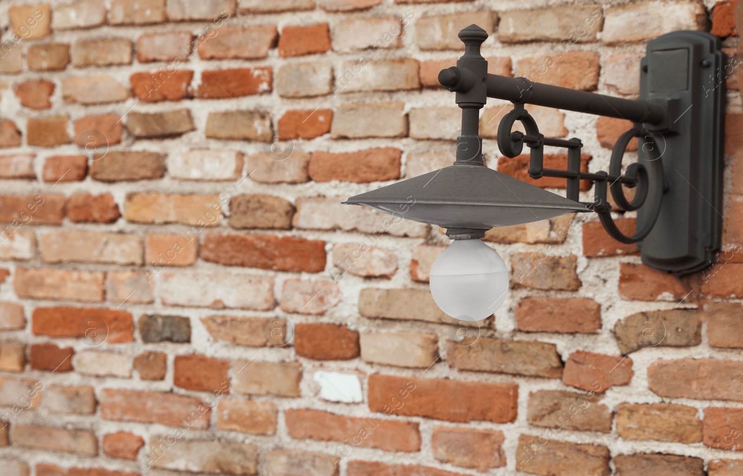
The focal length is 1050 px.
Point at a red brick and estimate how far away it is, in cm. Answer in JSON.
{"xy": [443, 398], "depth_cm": 168.0}
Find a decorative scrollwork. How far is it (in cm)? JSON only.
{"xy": [600, 177], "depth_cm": 140.0}
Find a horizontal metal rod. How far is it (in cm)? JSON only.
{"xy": [571, 99], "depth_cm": 131.2}
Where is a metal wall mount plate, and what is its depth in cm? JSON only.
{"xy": [687, 149], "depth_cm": 147.6}
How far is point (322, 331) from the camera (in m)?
1.757
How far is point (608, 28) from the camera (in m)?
1.578
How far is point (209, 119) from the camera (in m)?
1.817
